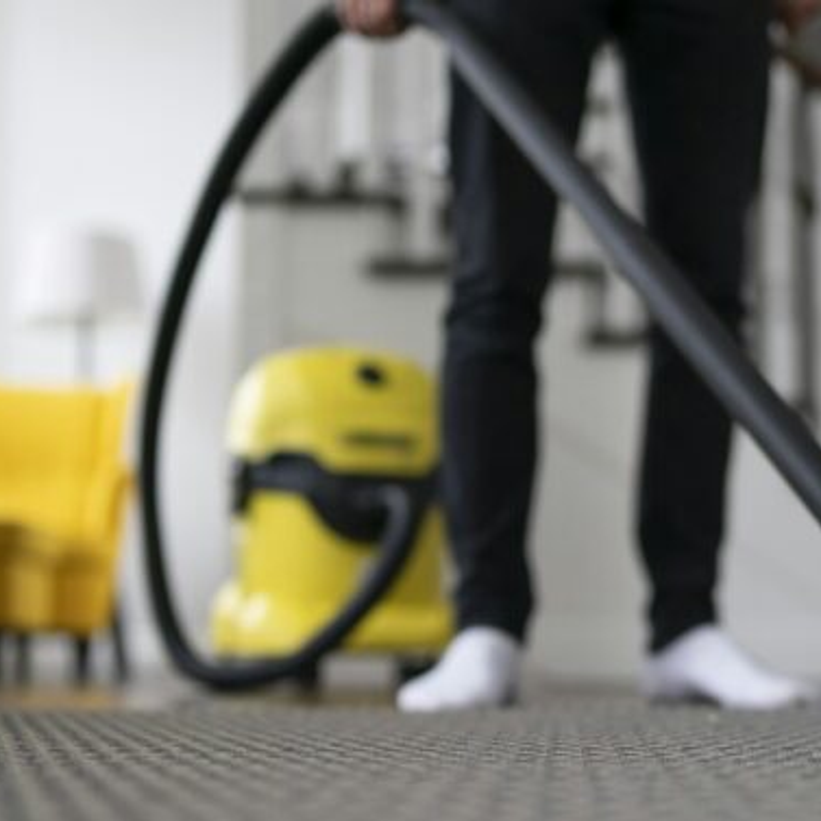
Q1. how far away is the yellow vacuum cleaner near x=332, y=506 from the camera in this shot
[A] 158 cm
[B] 248 cm
[C] 390 cm
[D] 100 cm
A1. C

Q2. How far is the spot at pixel x=680, y=619 to the yellow vacuum cleaner near x=332, y=506?
[A] 135 cm
[B] 230 cm
A2. A

Q3. Please compare the spot at pixel x=680, y=619 and the spot at pixel x=286, y=251 and say which is nearer to the camera.
[A] the spot at pixel x=286, y=251
[B] the spot at pixel x=680, y=619
A3. B

Q4. Compared with the spot at pixel x=201, y=554, is the spot at pixel x=608, y=654 farther from the camera?
[A] Yes
[B] No
A4. B

